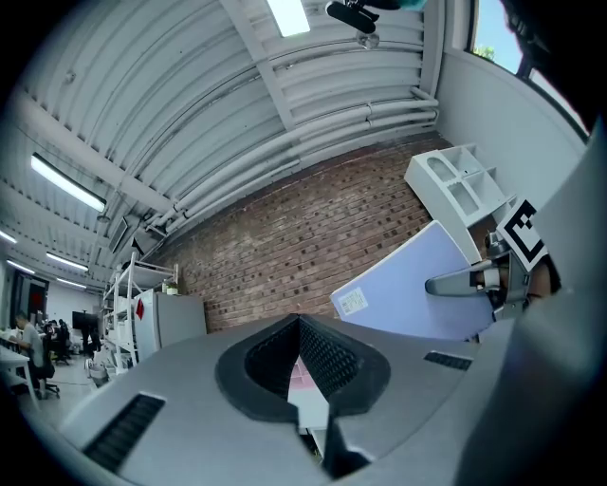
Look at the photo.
- Any idea how far point <234, 196> is from point <199, 190>, in feet? Answer in JSON.
- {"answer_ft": 1.4}
- Can you tell how far point <229, 177> is from the camera, in feet? Answer in JSON.
- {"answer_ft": 4.4}
- is point <309, 195> behind point <221, 355> depth-wise
Answer in JSON.
- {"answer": true}
- If I drew a straight line from point <221, 355> to point <309, 195>, how long would it be, in feet? Answer in JSON.
- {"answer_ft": 4.7}
- Would you say point <374, 141> is behind point <364, 279>, depth-wise, from the camera's view? Answer in JSON.
- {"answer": true}
- From the camera, how far is point <234, 196>, in feet? Answer in JSON.
- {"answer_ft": 5.4}
- What's the depth of point <199, 190> in this frame, in feet? Answer in JSON.
- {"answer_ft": 4.2}
